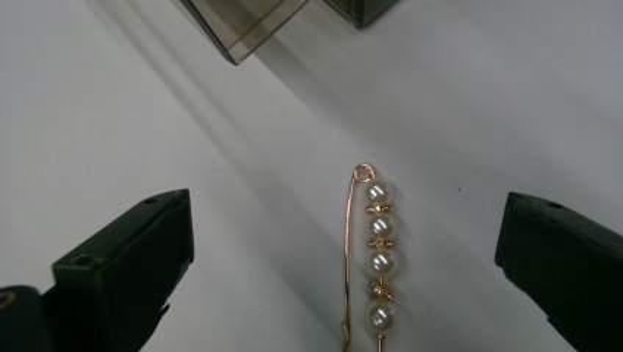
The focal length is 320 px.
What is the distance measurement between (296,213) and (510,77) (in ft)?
0.347

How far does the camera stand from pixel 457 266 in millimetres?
116

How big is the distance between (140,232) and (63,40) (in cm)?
16.7

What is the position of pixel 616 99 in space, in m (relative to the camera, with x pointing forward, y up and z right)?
(0.125, 0.031, 0.121)

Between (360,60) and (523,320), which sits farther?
(360,60)

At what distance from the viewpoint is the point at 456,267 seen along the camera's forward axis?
11.6 centimetres

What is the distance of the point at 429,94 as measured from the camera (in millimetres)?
134

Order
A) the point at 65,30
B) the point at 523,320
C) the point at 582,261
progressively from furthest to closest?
the point at 65,30
the point at 523,320
the point at 582,261

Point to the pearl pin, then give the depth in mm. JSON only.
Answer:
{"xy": [373, 260], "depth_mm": 118}

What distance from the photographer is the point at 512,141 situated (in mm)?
126

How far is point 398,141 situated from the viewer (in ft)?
0.428

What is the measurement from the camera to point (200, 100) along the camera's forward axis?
14.6cm

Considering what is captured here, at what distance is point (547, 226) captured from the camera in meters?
0.077

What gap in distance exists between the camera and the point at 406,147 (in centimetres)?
13.0

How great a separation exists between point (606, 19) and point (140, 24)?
0.212 metres

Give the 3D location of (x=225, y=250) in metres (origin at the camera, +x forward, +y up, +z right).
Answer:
(0.128, -0.029, -0.034)

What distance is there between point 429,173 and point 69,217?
6.15 inches

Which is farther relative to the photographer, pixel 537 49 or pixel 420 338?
pixel 537 49
